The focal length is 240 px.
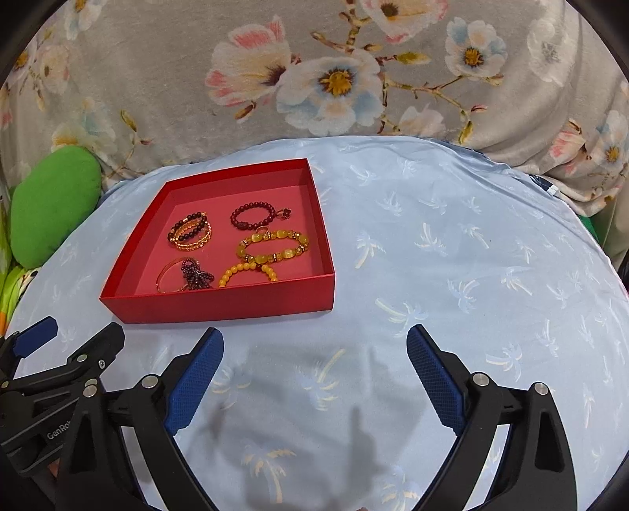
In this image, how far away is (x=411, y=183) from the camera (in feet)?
1.20

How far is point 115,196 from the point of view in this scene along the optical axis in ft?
1.29

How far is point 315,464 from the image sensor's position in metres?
0.13

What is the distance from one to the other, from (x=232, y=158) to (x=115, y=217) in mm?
269

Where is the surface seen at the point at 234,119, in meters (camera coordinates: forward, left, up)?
(0.435, 0.174, 0.311)

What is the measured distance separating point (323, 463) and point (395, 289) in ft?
0.57

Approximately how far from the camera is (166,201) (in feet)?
1.10

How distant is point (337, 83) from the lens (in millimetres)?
383

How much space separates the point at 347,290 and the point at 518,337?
0.651ft

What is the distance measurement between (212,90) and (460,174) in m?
0.51

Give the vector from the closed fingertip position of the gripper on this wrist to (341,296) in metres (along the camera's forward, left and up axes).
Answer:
(0.103, -0.024, 0.006)

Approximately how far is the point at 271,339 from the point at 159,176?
454mm

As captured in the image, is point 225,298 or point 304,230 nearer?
point 225,298

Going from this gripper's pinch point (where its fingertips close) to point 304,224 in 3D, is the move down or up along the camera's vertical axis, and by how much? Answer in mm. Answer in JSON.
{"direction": "up", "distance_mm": 87}

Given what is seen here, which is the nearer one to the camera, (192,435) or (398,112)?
(192,435)

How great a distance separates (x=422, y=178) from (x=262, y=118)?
347 millimetres

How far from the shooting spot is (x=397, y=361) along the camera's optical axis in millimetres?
184

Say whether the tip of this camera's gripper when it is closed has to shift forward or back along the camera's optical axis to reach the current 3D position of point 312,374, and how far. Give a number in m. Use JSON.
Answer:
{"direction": "forward", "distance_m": 0.052}

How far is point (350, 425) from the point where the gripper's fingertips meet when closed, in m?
0.09

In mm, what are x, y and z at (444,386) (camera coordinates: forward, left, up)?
(66, -43, -41)

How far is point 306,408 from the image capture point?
0.530 feet

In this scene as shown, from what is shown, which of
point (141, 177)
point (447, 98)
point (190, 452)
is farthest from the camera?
point (141, 177)

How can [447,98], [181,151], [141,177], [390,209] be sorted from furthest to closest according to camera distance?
[181,151]
[141,177]
[447,98]
[390,209]

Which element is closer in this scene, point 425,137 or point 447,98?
point 447,98

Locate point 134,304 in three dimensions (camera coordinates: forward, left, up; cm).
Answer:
(18.2, 17.2, -3.8)

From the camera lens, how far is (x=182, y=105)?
0.38 meters

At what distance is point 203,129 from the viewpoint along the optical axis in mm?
439
